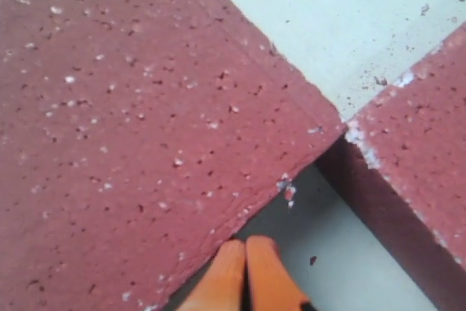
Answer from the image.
the back brick at 446,164 fingertip range - 0.070 m
